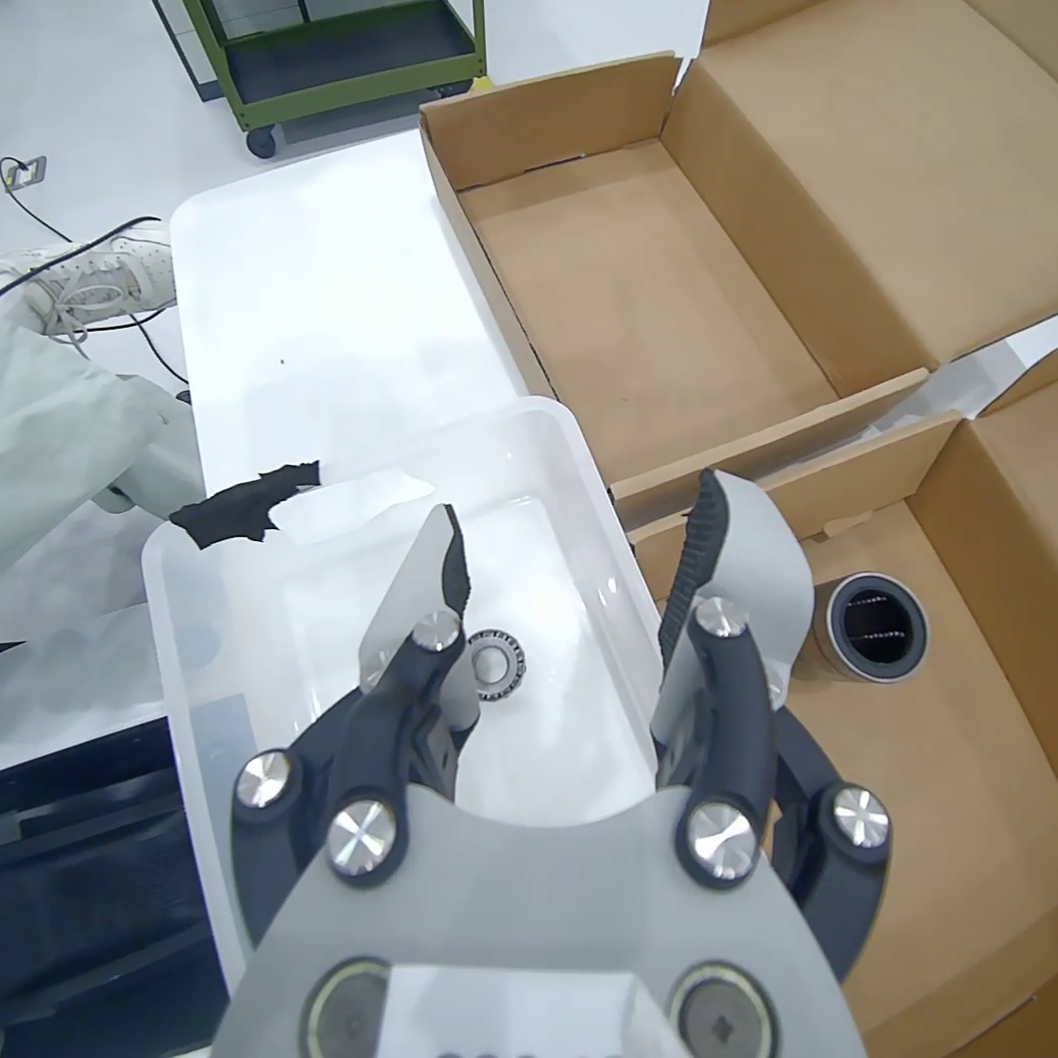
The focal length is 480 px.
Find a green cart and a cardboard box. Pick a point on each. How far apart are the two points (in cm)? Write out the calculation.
Green cart: pixel (310, 67), depth ≈ 111.9 cm
Cardboard box: pixel (1044, 769), depth ≈ 25.3 cm
Gap in the image plane ≈ 154.6 cm
Depth gap = 111.9 - 25.3 = 86.6 cm
Total distance = √(gap in the image plane² + depth gap²) = √(154.6² + 86.6²) = 177.2 cm
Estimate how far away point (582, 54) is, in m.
1.320
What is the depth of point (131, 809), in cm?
50.9
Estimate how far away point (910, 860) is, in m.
0.239
